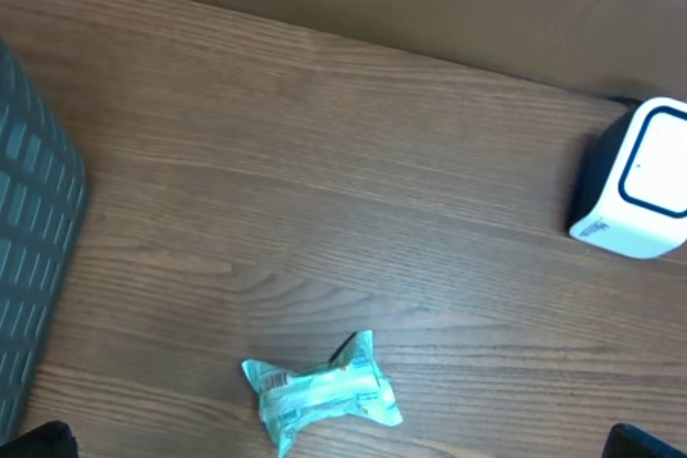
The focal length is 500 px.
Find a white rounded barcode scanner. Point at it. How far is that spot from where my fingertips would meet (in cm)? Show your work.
Where the fingertips would meet: pixel (328, 452), depth ≈ 9.5 cm
White rounded barcode scanner: pixel (657, 159), depth ≈ 42.3 cm
Ahead = object depth - fingertip depth = 42.3 - 9.5 = 32.8 cm
Right of the fingertips ≈ 28.0 cm
Down from the fingertips ≈ -13.5 cm
Total distance = √(ahead² + right² + down²) = √(32.8² + 28.0² + (-13.5)²) = 45.2 cm
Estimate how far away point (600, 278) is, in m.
0.48
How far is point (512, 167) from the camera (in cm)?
49.6
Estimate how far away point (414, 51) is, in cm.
50.5
